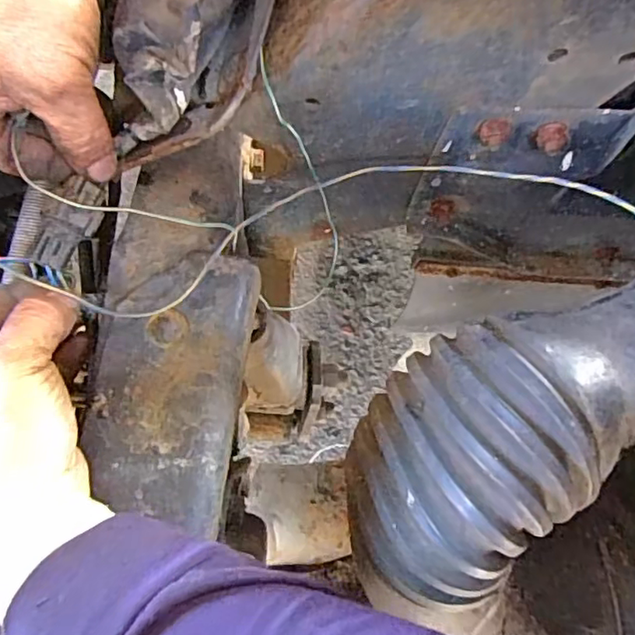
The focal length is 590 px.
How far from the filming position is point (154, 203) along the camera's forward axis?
0.334 m

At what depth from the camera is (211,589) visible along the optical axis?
212mm

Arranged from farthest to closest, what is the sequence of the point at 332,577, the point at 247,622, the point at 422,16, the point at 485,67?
the point at 332,577 > the point at 485,67 > the point at 422,16 > the point at 247,622

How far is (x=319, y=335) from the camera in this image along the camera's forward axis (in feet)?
3.175

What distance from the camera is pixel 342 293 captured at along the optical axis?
0.998 meters

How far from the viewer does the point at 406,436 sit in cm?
31.8

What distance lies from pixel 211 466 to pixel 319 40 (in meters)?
0.214

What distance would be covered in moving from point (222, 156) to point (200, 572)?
0.769 feet

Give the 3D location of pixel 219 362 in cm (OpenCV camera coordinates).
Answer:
(-5.2, 2.3, 30.6)

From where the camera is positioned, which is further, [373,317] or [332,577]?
[373,317]

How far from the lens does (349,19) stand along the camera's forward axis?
0.265 meters

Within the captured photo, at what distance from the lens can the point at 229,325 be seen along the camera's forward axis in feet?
1.031

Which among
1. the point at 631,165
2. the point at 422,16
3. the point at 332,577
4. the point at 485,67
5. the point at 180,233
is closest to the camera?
the point at 422,16

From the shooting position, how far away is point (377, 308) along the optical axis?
99.5 cm

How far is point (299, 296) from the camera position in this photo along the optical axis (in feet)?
3.237

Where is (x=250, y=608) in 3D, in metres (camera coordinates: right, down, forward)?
(-0.024, 0.101, 0.207)

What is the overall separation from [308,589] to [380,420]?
13.2 centimetres

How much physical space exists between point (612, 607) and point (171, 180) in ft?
1.103

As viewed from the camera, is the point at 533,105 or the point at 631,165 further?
the point at 631,165

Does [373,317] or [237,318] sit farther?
[373,317]

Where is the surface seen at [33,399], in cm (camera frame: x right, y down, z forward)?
(-11.8, 3.4, 23.5)

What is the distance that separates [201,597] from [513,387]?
0.554 feet

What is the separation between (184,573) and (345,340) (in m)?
0.766
